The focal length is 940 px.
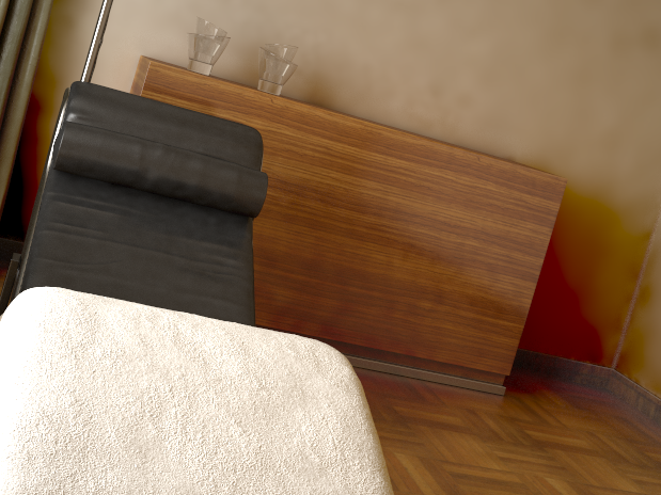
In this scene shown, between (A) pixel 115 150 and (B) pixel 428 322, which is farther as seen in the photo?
(B) pixel 428 322

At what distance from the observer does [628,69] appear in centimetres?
414

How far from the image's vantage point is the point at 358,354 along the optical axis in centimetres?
364

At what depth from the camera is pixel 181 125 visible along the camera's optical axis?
2.66 m

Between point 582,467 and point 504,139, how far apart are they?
1.44 meters

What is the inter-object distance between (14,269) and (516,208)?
6.44 feet

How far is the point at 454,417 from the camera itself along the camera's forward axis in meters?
3.38

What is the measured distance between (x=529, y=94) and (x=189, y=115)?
1860 millimetres

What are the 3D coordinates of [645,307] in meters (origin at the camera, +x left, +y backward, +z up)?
(-1.43, -4.34, -0.27)

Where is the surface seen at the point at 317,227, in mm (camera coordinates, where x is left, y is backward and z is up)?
(46, -3446, 74)

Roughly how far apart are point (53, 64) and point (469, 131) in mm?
1717

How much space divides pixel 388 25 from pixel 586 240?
137cm

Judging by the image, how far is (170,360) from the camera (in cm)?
155

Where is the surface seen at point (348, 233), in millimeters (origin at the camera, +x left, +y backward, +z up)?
(-67, -3483, 55)

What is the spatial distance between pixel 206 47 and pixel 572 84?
5.60 ft

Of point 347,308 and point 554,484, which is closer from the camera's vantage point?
point 554,484

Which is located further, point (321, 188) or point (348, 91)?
point (348, 91)

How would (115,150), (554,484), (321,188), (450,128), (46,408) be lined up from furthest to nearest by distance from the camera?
(450,128) > (321,188) > (554,484) > (115,150) > (46,408)

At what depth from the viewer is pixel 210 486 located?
137 cm

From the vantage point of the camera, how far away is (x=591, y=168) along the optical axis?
420cm

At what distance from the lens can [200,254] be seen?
97.7 inches

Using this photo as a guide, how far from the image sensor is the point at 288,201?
3393mm

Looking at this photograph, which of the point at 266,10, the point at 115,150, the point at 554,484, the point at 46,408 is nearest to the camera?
the point at 46,408
